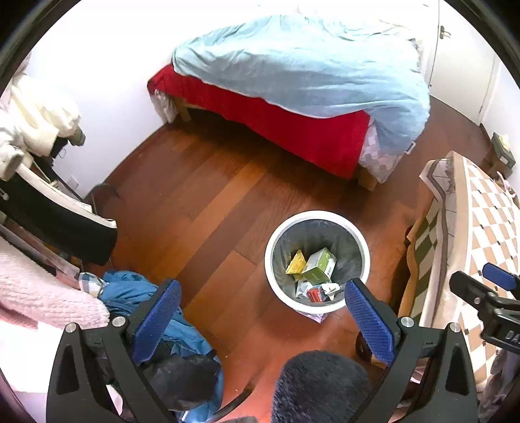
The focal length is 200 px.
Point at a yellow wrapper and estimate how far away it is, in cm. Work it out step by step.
Location: (296, 264)
Edges: (291, 274), (303, 254)
Span in pixels = sqrt((303 - 291)^2 + (274 - 254)^2) = 23 px
Actual span ≈ 7.4 cm
Depth = focal length * actual span / span in pixels = 200 * 7.4 / 23 = 64.3 cm
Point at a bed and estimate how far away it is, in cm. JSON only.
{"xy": [292, 85], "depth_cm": 55.4}
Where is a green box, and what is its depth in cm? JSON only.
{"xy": [320, 269], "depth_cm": 52.2}
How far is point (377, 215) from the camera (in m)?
0.764
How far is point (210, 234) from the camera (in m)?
0.834
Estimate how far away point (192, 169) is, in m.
1.064
